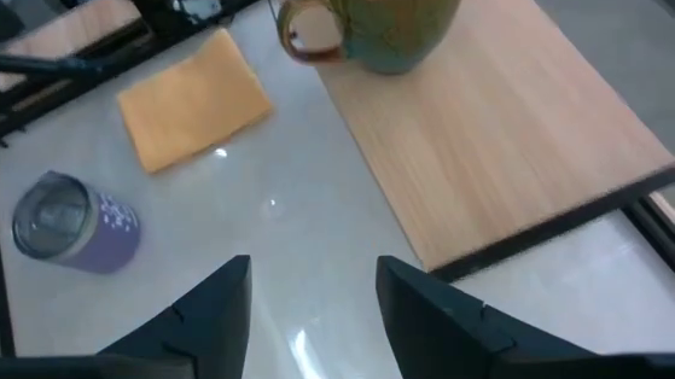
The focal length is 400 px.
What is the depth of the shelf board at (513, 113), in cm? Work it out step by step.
Actual size: about 19.6 cm
Edges: (378, 183), (596, 72)
Size in pixels = sqrt((596 - 378)^2 + (183 - 72)^2) = 245 px
Depth = focal length * actual size / size in pixels = 400 * 19.6 / 245 = 32.0 cm
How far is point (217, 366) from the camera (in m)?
0.066
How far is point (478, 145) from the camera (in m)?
0.315
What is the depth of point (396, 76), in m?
0.349
